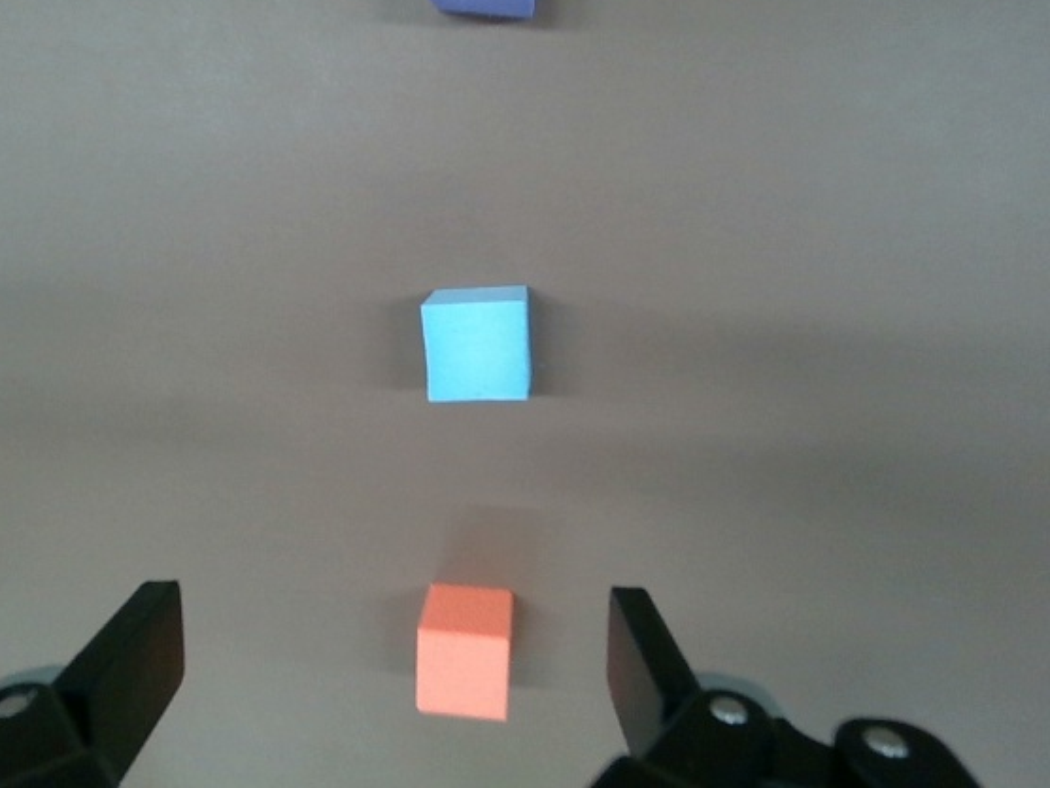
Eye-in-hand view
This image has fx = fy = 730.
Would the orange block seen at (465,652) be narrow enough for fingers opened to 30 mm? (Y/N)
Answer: N.
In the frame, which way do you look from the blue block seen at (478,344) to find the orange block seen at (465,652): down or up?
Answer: Down.
